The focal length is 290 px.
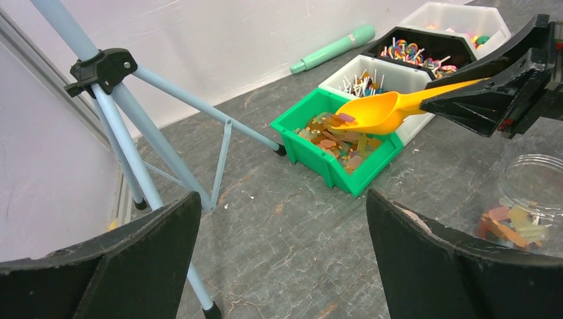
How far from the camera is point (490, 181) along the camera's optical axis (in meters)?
0.403

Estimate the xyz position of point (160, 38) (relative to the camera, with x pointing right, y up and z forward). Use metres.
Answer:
(-0.270, 0.264, 0.616)

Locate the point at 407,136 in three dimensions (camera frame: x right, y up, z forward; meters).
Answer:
(0.191, 0.038, 0.450)

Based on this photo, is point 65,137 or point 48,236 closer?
point 48,236

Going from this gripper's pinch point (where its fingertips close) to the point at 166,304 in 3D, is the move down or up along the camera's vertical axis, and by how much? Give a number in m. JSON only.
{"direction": "down", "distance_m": 0.034}

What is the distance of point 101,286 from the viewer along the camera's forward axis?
0.068m

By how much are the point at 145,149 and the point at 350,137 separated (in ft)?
1.564

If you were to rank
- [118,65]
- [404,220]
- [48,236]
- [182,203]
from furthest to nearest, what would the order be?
1. [48,236]
2. [118,65]
3. [182,203]
4. [404,220]

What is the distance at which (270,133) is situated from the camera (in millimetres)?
595

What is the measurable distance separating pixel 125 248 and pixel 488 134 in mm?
352

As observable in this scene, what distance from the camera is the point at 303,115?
0.518 m

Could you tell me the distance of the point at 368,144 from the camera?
0.477m

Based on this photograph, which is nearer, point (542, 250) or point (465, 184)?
point (542, 250)

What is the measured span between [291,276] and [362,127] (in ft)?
0.744

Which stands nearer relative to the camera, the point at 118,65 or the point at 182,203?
the point at 182,203

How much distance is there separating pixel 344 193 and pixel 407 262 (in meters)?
0.358

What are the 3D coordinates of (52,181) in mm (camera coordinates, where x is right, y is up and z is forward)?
(-405, -37, 492)

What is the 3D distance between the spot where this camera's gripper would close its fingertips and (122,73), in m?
0.243

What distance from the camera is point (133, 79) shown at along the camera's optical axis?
65.3 centimetres

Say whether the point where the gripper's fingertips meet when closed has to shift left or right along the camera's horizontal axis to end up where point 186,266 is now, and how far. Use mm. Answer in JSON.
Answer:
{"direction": "left", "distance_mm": 42}

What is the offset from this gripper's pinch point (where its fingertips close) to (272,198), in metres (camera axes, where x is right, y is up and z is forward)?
(-0.021, -0.045, 0.332)

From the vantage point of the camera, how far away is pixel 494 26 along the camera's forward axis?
0.563 metres

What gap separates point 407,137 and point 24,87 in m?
0.674

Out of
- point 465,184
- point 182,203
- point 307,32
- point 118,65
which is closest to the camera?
point 182,203

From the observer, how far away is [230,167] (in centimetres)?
55.5

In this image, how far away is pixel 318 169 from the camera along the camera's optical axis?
18.50 inches

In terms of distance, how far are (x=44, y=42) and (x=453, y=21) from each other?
0.843 meters
